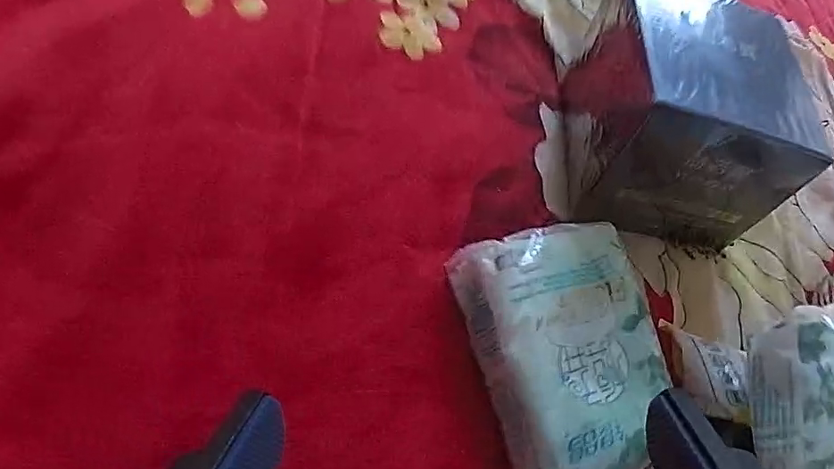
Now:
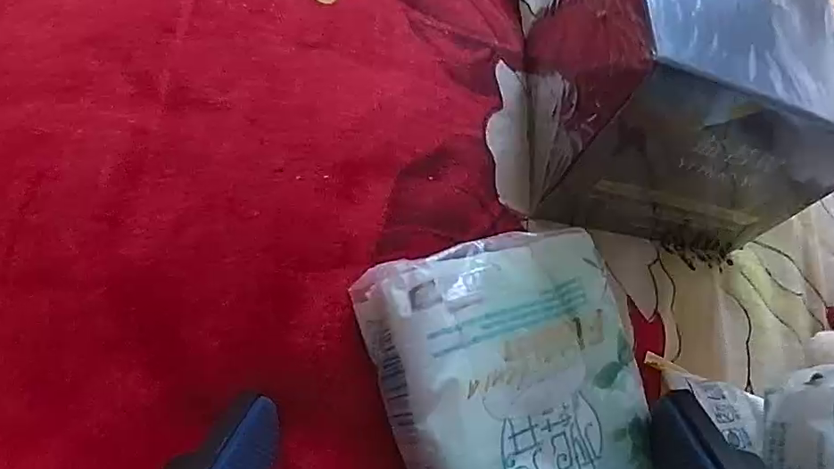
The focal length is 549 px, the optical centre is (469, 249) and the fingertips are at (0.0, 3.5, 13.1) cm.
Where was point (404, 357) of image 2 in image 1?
[492, 302]
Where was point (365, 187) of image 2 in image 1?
[454, 193]
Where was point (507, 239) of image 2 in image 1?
[557, 228]
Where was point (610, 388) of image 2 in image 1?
[633, 332]
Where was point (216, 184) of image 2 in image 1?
[347, 186]
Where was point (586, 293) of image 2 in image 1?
[613, 266]
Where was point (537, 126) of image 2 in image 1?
[572, 151]
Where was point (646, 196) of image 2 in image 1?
[656, 202]
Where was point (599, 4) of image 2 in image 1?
[616, 61]
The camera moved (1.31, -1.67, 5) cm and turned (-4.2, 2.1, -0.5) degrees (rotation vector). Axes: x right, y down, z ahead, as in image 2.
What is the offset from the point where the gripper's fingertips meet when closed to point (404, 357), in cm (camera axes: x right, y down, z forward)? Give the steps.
In image 1: (492, 302)
Lens distortion: small
With the camera's turn undone = (492, 302) rotated by (4.2, -2.1, 0.5) degrees = (472, 262)
Shift in y = 262 − 357 = -95 px
Pixels from centre = 262 − 249 = 13 px
Depth = (focal length × move down − pixels from centre × move ahead) / shift = (549 × (-1.67) − 13 × 5) / (-95) = (-916.83 − 65) / (-95) = -981.83 / (-95) = 10.3 cm
Right of the camera = (x − centre x) × depth / focal length = (404 − 469) × 10.3 / 549 = -1.2 cm
Down from the camera = (y − centre y) × depth / focal length = (357 − 249) × 10.3 / 549 = 2.0 cm
From the fingertips = (right, down, depth) − fingertips = (-1.2, 2.0, 10.3) − (0.0, 3.5, 13.1) = (-1.2, -1.5, -2.8) cm
Between the fingers? no
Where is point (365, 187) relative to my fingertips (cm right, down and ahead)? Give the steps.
In image 1: (454, 193)
Lens distortion: small
With the camera's turn undone = (454, 193) rotated by (4.2, -2.1, 0.5) degrees = (434, 152)
Shift in x = 434 − 365 = 69 px
Pixels from centre = 434 − 469 = -35 px
Depth = (focal length × move right − pixels from centre × move ahead) / shift = (549 × 1.31 − (-35) × 5) / 69 = (719.19 − (-175)) / 69 = 894.19 / 69 = 13.0 cm
Right of the camera = (x − centre x) × depth / focal length = (365 − 469) × 13.0 / 549 = -2.5 cm
Down from the camera = (y − centre y) × depth / focal length = (187 − 249) × 13.0 / 549 = -1.5 cm
From the fingertips = (right, down, depth) − fingertips = (-2.5, -1.5, 13.0) − (0.0, 3.5, 13.1) = (-2.5, -5.0, -0.1) cm
Between the fingers? no
